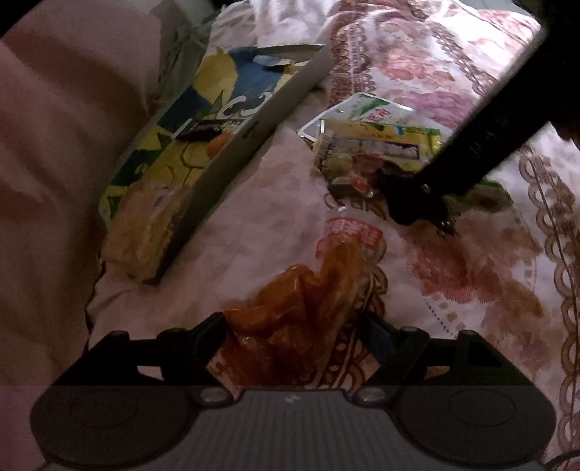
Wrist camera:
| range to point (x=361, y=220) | 18.4 centimetres |
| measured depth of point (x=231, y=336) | 13.5 centimetres |
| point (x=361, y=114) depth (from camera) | 23.0 centimetres |
